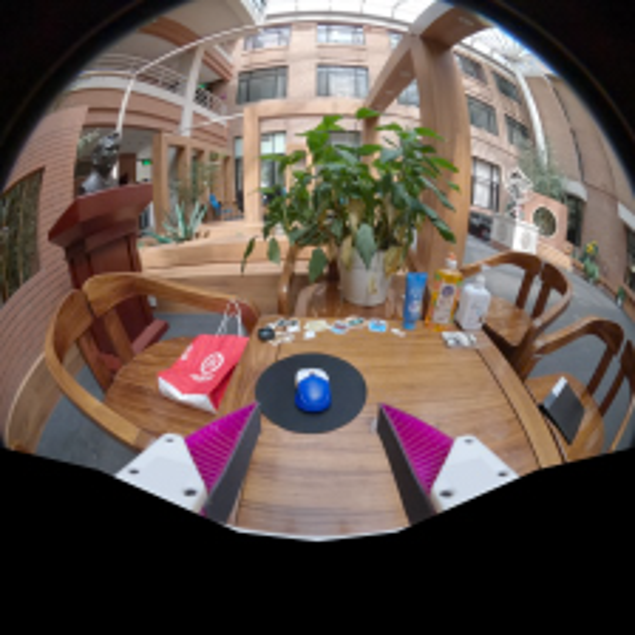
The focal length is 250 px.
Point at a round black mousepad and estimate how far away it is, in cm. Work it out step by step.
Position in the image: (276, 386)
Edges: (256, 394), (364, 394)
Apparent size = 364 − 256 = 108 px
Real size ≈ 20.6 cm
Depth = focal length × real size / apparent size = 250 × 20.6 / 108 = 47.7 cm
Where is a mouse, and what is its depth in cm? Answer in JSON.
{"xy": [313, 386], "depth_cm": 41.5}
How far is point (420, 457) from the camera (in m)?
0.093
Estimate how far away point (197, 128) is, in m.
4.319
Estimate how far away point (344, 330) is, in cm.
65.9
